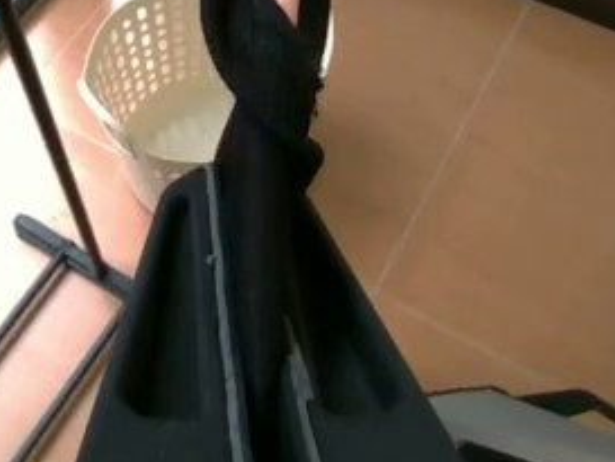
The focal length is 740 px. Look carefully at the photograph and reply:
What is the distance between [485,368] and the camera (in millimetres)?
1356

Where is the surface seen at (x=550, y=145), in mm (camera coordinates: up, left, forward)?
(173, -478, 1578)

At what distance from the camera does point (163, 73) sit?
1410 millimetres

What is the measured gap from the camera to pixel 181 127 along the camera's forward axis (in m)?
1.474

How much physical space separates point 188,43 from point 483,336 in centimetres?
76.6

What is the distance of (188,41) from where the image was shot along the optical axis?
4.540 ft

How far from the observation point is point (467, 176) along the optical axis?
60.29 inches

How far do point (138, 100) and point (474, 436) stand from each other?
842 mm

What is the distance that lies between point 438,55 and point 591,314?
0.634 meters

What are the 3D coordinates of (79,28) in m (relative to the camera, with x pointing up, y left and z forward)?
(0.472, 0.527, 1.634)

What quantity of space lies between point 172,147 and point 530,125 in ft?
2.413

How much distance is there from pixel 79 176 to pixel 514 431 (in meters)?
0.929

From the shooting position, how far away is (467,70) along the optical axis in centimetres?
166.3

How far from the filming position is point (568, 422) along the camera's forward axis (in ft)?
3.561

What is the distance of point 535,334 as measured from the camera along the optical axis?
139.1cm

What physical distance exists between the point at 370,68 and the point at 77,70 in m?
0.645

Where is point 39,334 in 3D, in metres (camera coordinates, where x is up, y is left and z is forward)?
(-0.193, 0.497, 1.300)

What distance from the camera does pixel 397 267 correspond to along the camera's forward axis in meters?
1.427
